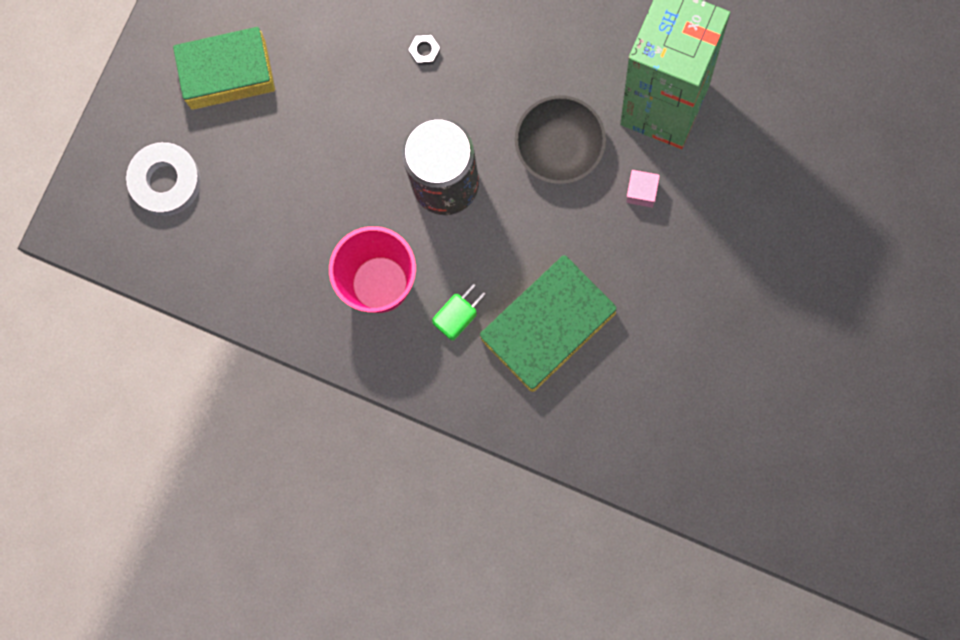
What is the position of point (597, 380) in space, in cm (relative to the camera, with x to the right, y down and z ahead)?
(11.3, 5.8, 172.3)

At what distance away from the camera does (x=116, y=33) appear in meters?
2.633

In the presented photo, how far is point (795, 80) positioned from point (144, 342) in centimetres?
114.5

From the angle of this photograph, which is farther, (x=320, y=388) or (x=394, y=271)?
(x=320, y=388)

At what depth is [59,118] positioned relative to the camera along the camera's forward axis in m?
2.615

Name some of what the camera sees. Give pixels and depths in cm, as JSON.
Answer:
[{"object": "bowl", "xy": [560, 139], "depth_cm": 176.0}, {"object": "can", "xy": [441, 165], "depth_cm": 163.9}]

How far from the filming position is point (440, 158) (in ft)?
5.381

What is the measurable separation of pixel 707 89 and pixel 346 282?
39.9cm

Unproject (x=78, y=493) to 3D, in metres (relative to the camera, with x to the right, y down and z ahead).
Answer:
(-0.563, 0.243, 2.521)

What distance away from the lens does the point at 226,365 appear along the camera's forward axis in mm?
2543

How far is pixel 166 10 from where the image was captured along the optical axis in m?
1.804

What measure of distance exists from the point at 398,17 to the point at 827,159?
17.55 inches

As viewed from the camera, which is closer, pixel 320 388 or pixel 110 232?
pixel 110 232

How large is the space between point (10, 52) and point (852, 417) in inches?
58.13

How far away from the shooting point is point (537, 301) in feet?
5.616

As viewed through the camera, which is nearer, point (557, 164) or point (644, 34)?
point (644, 34)

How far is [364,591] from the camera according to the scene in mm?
2482

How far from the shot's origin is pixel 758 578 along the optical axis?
2.462m
